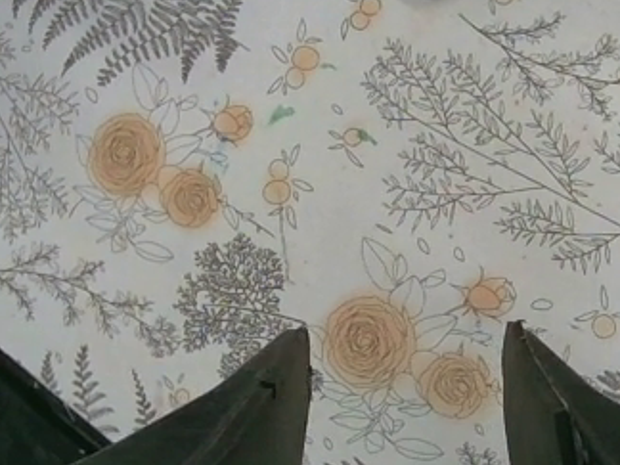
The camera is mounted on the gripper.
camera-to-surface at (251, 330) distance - 338 mm.
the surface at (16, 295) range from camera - 385 mm.
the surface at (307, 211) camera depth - 334 mm.
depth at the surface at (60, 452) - 373 mm.
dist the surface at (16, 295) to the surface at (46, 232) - 35 mm.
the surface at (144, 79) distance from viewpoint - 369 mm.
